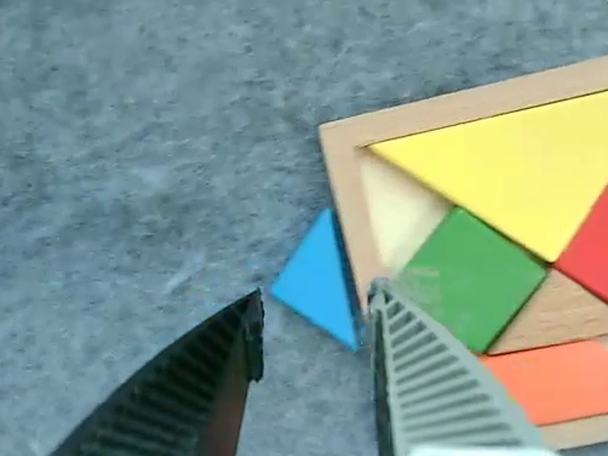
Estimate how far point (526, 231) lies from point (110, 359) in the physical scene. around 5.7 inches
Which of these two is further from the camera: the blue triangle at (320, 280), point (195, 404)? the blue triangle at (320, 280)
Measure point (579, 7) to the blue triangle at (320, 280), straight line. around 4.7 inches
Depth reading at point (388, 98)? around 7.1 inches
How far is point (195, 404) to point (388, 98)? around 4.8 inches
